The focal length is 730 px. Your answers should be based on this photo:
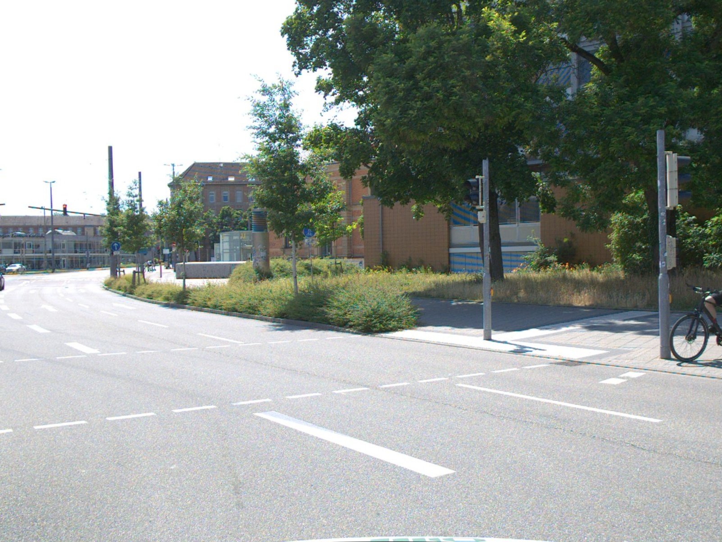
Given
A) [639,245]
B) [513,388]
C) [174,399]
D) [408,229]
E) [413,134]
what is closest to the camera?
[174,399]

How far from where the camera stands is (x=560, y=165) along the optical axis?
2081 cm

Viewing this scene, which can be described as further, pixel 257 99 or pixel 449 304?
pixel 449 304

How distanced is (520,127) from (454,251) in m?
20.7

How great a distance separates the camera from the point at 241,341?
15.9 meters

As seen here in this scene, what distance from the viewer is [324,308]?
1861cm

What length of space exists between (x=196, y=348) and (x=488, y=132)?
10.8 meters

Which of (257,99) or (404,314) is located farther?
(257,99)

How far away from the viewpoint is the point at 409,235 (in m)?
43.2

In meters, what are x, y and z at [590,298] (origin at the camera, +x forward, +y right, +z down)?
(20.35, 6.47, 0.73)

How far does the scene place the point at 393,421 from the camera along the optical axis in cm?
735

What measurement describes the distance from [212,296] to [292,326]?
7.83 metres

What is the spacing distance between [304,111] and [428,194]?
6565 millimetres

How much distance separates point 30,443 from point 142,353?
24.4 ft

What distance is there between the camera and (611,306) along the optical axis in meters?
19.4

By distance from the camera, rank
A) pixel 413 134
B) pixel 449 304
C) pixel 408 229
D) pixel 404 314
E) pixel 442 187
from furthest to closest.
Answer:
pixel 408 229
pixel 442 187
pixel 449 304
pixel 413 134
pixel 404 314

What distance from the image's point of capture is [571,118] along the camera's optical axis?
21027 millimetres

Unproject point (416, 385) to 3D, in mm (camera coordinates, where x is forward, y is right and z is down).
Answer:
(9690, 736, 1449)

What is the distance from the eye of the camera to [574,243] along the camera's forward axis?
36.3 meters

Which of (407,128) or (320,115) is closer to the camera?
(407,128)

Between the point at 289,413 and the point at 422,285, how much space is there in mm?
21770

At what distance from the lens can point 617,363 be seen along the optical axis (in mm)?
11202

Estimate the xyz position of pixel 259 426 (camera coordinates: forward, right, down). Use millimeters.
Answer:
(7321, -1009, 1472)
